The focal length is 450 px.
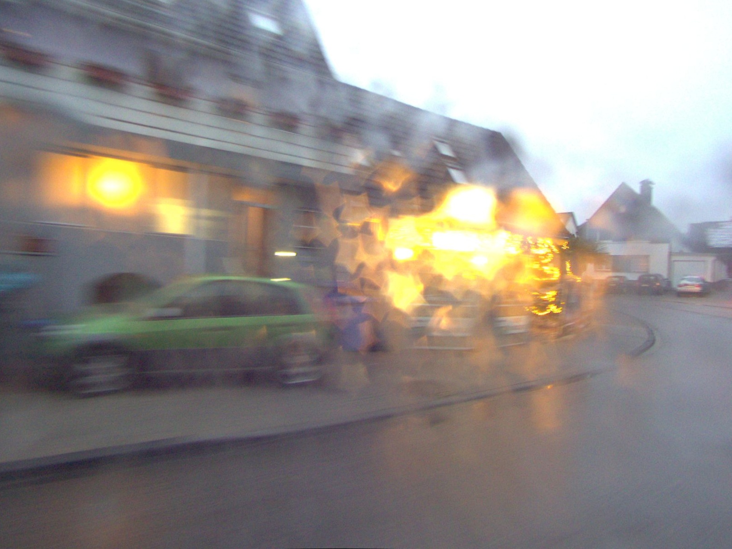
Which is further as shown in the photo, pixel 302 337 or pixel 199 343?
pixel 302 337

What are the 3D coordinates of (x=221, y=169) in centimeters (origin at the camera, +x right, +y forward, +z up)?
(-288, 886, 201)

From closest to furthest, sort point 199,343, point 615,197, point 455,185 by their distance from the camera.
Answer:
1. point 199,343
2. point 455,185
3. point 615,197

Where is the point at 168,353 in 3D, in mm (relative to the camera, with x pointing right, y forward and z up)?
(-2392, 5333, -921)

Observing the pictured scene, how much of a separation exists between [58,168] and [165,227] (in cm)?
198

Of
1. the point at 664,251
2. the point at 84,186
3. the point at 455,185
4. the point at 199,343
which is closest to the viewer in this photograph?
the point at 199,343

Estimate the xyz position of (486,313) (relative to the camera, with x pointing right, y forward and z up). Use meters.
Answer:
(2.49, 9.54, -0.79)

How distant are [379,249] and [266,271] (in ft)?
10.6

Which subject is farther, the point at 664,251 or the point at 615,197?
the point at 615,197

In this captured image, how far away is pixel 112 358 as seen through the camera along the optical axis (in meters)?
5.11

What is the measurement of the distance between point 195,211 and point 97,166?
5.98 feet

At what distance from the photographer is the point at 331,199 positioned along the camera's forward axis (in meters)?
10.6

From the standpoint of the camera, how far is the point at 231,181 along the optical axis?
9.35 m

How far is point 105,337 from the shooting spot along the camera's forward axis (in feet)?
16.5

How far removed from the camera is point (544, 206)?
1770 centimetres

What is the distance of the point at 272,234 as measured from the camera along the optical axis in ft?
32.6

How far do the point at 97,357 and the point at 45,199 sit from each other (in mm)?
4051

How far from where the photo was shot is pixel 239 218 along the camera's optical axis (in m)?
9.33

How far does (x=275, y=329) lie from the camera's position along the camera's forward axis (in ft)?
19.6

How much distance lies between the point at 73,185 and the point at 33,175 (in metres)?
0.60

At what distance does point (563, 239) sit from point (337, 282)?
1088 cm

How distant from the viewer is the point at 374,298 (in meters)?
9.07

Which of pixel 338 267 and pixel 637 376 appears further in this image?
pixel 338 267
